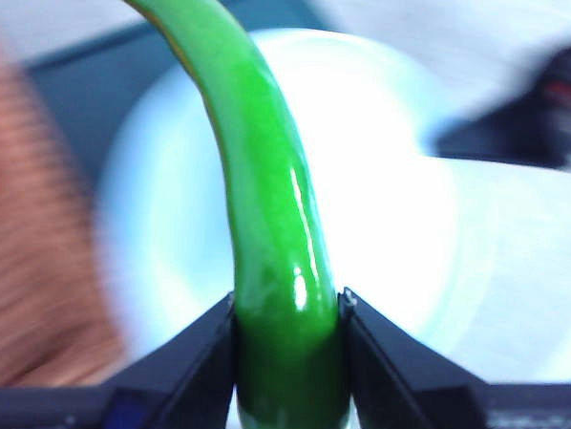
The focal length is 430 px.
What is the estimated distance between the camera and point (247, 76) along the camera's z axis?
11.7cm

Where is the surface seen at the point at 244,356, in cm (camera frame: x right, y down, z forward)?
(-1.0, 3.5, 10.8)

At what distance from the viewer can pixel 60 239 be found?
0.28 m

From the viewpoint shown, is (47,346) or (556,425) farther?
(47,346)

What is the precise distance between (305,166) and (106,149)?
25.9 centimetres

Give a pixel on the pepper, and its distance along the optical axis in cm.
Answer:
[276,253], 10.4 cm

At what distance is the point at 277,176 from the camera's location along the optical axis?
109 millimetres

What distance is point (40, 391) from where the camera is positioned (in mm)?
56

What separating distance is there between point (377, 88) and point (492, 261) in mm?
199

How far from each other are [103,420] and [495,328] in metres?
0.36

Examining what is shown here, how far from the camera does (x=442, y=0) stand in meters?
0.46

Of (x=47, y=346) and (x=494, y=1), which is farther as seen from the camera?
(x=494, y=1)

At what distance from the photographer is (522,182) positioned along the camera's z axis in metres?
0.41

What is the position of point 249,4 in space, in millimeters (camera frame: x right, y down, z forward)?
(-33, -195, 405)

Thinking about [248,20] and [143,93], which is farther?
[248,20]

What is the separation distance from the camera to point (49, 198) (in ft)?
0.92

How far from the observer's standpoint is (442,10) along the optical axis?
46.0 cm

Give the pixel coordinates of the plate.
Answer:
(380,204)

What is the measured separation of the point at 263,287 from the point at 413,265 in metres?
0.26
